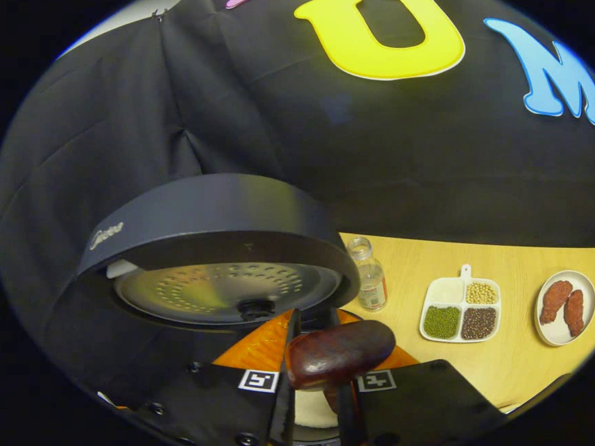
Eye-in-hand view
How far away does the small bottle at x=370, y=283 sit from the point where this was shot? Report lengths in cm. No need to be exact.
Approx. 33 cm
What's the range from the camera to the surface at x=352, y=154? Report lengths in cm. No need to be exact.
Approx. 48 cm
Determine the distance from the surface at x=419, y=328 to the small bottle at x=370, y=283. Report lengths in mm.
Approx. 154 mm
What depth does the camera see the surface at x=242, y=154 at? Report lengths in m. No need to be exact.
Approx. 0.59 m
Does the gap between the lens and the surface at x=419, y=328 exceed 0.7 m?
No
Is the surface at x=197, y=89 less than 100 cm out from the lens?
Yes
